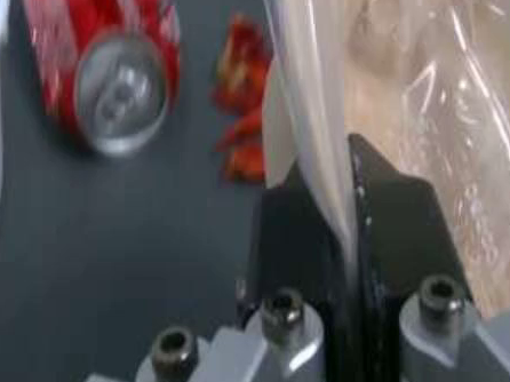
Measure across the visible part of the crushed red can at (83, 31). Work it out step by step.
Physical span ≈ 8.3 cm
Edges: (31, 42), (177, 13)
Span in pixels = √((177 − 31)² + (42 − 13)²) = 149 px
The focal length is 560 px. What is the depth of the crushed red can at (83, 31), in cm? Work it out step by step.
Depth = focal length × physical span ÷ span in pixels = 560 × 8.3 ÷ 149 = 31.2 cm
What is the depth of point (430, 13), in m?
0.194
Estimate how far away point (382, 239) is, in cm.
11.4
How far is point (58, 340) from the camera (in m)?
0.244
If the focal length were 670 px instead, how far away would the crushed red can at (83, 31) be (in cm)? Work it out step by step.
Depth = focal length × physical span ÷ span in pixels = 670 × 8.3 ÷ 149 = 37.3 cm
